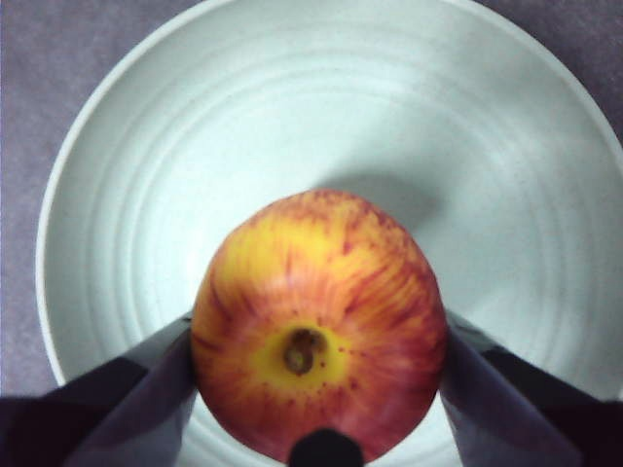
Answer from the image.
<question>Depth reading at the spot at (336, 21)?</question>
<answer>14.3 cm.</answer>
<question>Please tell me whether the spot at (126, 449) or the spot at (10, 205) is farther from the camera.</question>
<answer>The spot at (10, 205).</answer>
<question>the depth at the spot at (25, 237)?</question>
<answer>18.0 cm.</answer>
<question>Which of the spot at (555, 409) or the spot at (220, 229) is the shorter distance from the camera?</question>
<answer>The spot at (555, 409).</answer>
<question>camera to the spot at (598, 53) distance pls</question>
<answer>15.1 cm.</answer>
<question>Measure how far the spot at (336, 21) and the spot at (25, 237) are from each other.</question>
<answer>14.9 cm.</answer>
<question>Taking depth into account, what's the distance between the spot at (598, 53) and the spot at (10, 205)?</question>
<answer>23.0 cm.</answer>
